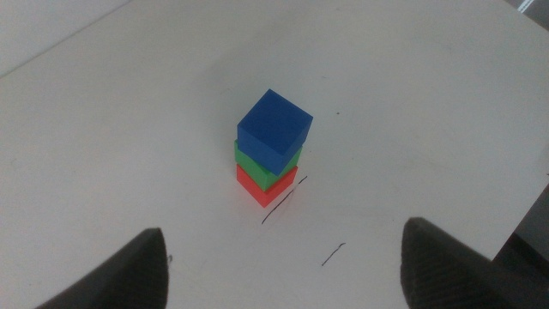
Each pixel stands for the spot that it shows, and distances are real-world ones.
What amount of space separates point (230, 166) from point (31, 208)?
237 mm

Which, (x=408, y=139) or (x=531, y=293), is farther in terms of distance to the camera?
(x=408, y=139)

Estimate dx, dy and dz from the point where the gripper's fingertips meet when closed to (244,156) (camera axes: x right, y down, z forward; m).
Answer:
(-0.034, -0.029, 0.266)

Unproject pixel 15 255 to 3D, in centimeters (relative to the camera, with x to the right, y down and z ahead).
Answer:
(-28.6, 11.2, 43.2)

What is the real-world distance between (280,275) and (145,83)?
0.324m

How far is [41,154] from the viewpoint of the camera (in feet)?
1.608

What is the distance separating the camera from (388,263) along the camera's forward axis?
45.4cm

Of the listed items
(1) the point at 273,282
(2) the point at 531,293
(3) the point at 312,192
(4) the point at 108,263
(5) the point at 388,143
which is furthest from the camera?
(5) the point at 388,143

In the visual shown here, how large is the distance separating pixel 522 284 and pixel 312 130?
0.457 metres

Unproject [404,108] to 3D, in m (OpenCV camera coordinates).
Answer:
(0.186, -0.066, 0.558)

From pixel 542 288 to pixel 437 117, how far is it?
516 millimetres

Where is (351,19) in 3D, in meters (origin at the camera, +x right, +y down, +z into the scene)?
(0.126, -0.221, 0.636)

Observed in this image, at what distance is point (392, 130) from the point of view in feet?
1.770

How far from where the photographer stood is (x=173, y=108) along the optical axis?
537 mm

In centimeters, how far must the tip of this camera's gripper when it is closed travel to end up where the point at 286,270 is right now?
33.9

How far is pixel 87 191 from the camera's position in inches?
18.57

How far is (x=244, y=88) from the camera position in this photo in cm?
56.1

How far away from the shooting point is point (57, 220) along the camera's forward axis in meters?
0.453

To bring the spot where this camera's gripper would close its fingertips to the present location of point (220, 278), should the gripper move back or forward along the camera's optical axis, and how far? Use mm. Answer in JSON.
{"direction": "forward", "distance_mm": 315}

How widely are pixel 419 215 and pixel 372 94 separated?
0.185 meters

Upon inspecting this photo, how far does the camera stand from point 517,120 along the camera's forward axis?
559 mm

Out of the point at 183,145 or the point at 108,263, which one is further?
the point at 183,145

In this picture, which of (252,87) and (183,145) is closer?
(183,145)

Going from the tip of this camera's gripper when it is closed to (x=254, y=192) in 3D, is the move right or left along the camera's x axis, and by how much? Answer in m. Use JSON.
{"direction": "left", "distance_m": 0.027}

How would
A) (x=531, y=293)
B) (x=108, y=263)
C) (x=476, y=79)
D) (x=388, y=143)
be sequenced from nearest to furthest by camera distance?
(x=531, y=293)
(x=108, y=263)
(x=388, y=143)
(x=476, y=79)

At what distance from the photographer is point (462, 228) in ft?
1.571

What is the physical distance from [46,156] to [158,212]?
16.2 centimetres
